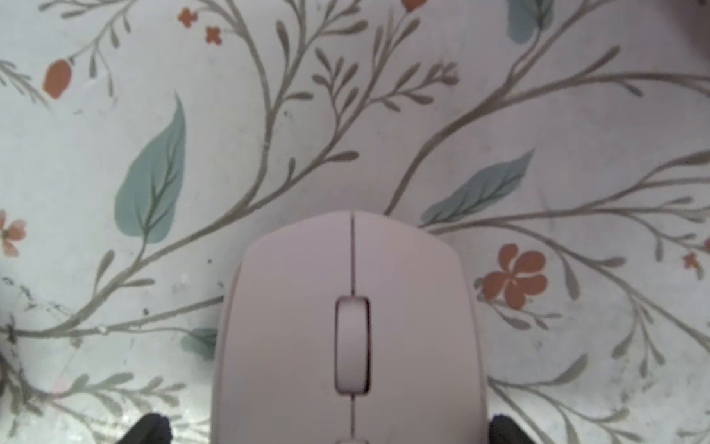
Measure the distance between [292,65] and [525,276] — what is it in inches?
2.95

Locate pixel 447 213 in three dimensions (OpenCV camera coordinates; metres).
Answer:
(0.022, -0.002, 0.107)

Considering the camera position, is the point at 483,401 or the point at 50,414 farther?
the point at 50,414

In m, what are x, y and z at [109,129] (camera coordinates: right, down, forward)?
(-0.059, -0.021, 0.098)

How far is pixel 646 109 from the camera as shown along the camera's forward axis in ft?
0.347

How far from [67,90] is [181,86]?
0.027 metres

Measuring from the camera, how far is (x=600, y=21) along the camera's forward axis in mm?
101

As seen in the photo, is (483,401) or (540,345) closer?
(483,401)

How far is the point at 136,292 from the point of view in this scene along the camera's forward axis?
0.106m

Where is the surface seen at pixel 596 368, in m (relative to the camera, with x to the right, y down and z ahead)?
(0.062, 0.035, 0.118)

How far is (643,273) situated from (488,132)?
0.052m

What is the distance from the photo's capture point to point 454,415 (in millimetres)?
86

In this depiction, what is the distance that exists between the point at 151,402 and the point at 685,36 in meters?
0.155

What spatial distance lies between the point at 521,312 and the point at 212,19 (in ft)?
0.330

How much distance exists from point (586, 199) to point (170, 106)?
0.103 metres

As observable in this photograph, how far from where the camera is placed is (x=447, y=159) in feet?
0.344

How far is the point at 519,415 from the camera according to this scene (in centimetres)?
11.9

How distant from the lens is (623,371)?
0.390ft

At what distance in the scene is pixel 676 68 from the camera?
10.4 cm

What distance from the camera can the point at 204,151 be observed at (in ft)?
0.329
